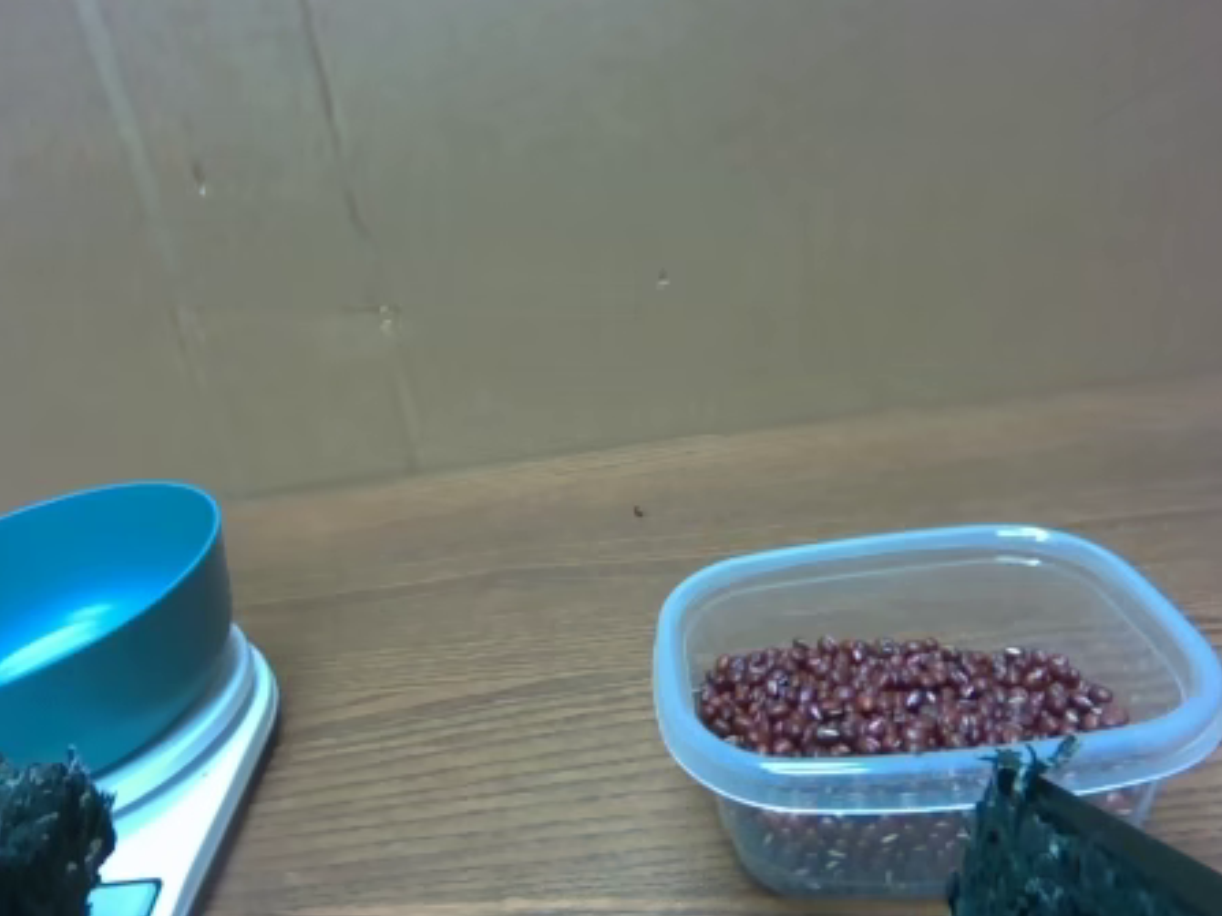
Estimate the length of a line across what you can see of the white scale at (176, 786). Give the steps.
Physical size ≈ 5.3 cm
Opposite edges: (97, 775), (224, 831)
Apparent size = sqrt((224 - 97)^2 + (831 - 775)^2) = 139 px
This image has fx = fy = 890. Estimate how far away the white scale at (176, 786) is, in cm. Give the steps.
Depth = focal length * physical size / apparent size = 890 * 5.3 / 139 = 33.9 cm
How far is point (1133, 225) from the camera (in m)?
0.544
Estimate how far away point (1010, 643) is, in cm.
32.8
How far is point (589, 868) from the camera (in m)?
0.311
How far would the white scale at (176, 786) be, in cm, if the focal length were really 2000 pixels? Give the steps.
Depth = focal length * physical size / apparent size = 2000 * 5.3 / 139 = 76.3 cm
